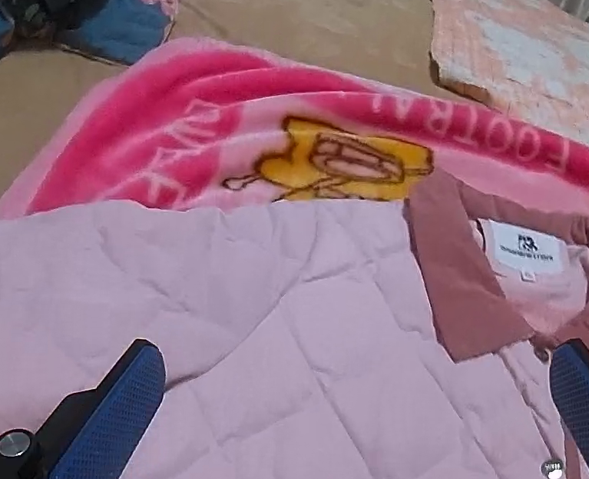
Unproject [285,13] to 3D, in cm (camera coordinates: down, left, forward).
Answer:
(-38.4, 2.4, 74.5)

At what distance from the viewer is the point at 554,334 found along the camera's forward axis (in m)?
0.33

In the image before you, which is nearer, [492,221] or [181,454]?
[181,454]

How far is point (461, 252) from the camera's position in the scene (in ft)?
1.17

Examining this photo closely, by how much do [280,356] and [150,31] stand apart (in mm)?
498

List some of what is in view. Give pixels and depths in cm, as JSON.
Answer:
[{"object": "pink quilted jacket", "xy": [325, 420], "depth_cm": 26.3}, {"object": "pink cartoon blanket", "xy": [218, 136], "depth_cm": 44.9}, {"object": "dusty-rose collar", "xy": [456, 274], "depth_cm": 34.5}, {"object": "peach folded blanket", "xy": [548, 51], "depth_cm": 90.2}]

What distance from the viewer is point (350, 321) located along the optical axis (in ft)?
1.03

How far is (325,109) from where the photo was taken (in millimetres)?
497

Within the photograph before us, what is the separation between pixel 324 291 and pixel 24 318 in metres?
0.20

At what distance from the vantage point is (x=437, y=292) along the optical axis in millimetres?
337

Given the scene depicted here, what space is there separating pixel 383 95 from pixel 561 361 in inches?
17.97

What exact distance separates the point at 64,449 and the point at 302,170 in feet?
1.32

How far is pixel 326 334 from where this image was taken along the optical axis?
0.995 feet

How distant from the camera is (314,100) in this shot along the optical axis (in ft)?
1.63

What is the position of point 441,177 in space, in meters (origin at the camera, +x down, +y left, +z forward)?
(-0.056, -0.133, 0.413)

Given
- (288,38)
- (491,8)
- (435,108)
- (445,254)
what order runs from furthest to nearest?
(491,8), (288,38), (435,108), (445,254)

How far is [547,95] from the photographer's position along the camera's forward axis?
70.7 centimetres
